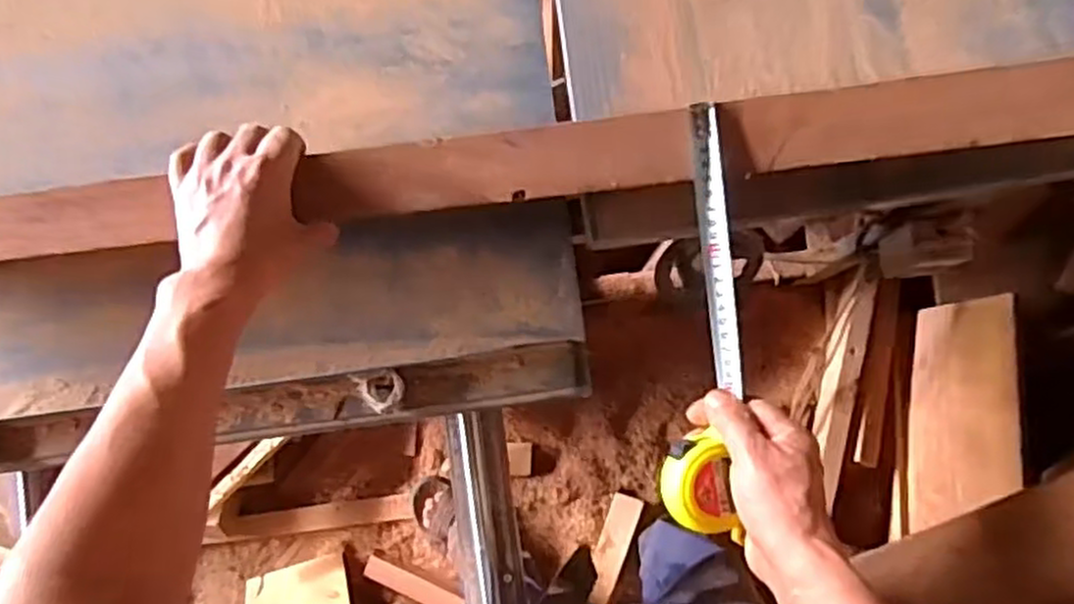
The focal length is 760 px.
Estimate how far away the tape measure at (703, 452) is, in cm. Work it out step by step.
Opposite edges: (703, 102), (700, 534)
True size ≈ 30.3 cm
Apparent size = √((703 - 700)² + (534 - 102)²) = 432 px
Distance = focal length × true size / apparent size = 760 × 30.3 / 432 = 53.3 cm
